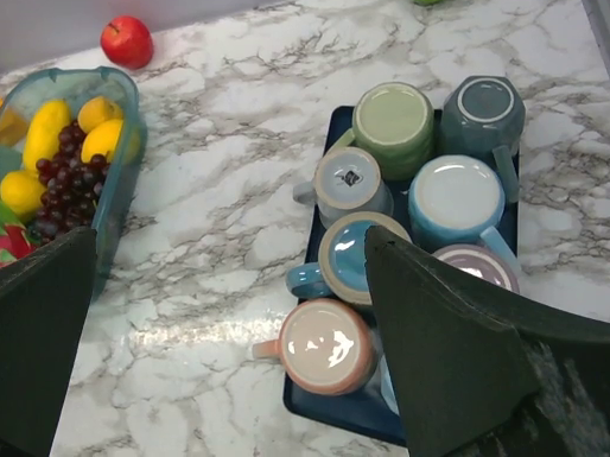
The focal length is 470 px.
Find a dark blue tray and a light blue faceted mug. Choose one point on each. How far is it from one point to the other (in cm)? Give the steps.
Dark blue tray: pixel (361, 412), depth ~ 46.7 cm
Light blue faceted mug: pixel (456, 198), depth ~ 42.9 cm
Gap across the image ~ 23.1 cm
Depth gap = 46.7 - 42.9 = 3.8 cm
Distance = sqrt(gap across the image**2 + depth gap**2) = sqrt(23.1**2 + 3.8**2) = 23.4 cm
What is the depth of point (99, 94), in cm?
70.3
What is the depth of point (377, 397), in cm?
46.7
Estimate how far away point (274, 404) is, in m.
0.501
